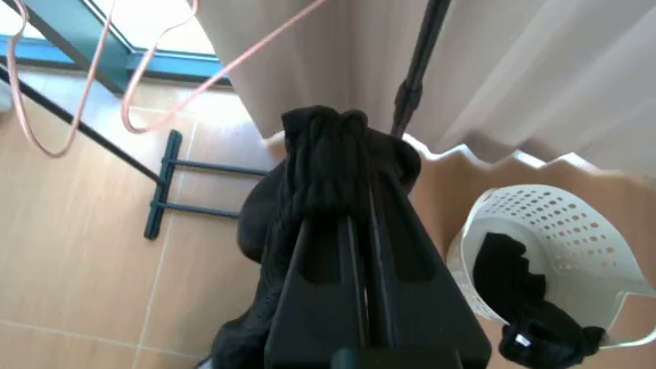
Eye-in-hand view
Distance of the spot at [222, 204] from the lens? (in meters)
1.35

What distance separates the spot at [163, 281] from the camera? (in meters)
1.29

Which of the spot at [235, 27] and the spot at [152, 182] is at the front, depth-wise?
spot at [235, 27]

